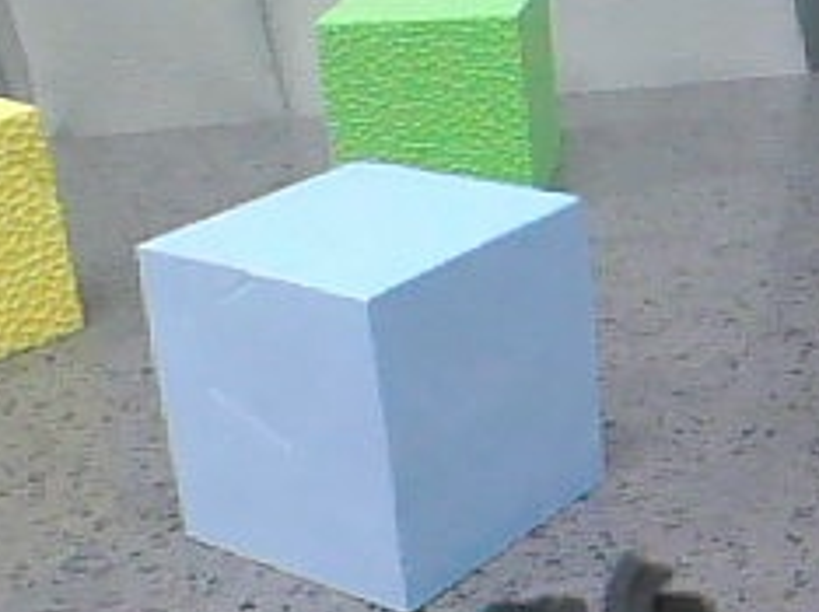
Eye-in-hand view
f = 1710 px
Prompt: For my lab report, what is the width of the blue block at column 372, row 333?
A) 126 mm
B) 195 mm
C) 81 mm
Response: C

